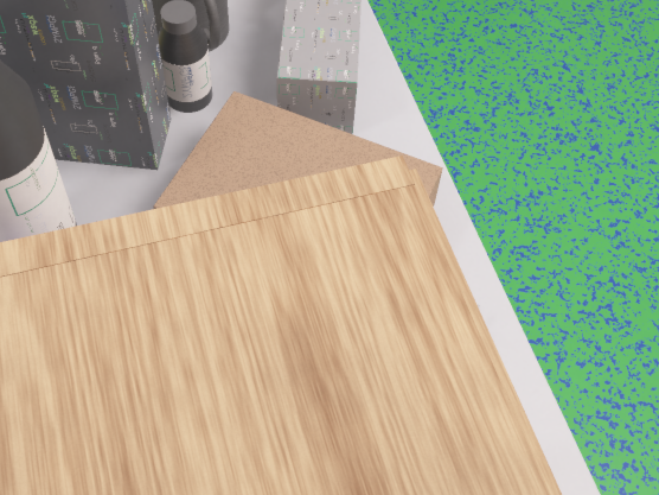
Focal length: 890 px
Please report the distance between the lens and the bottle at pixel column 184, row 57. I need it in mm. Format: JSON -> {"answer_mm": 789}
Verify: the surface at column 222, row 58 has smaller depth from the camera than the surface at column 13, row 65. Format: JSON -> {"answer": false}
Let me check the distance from the surface at column 49, row 80 to the box at pixel column 321, row 39. I need it in mm. Format: JSON -> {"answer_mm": 243}
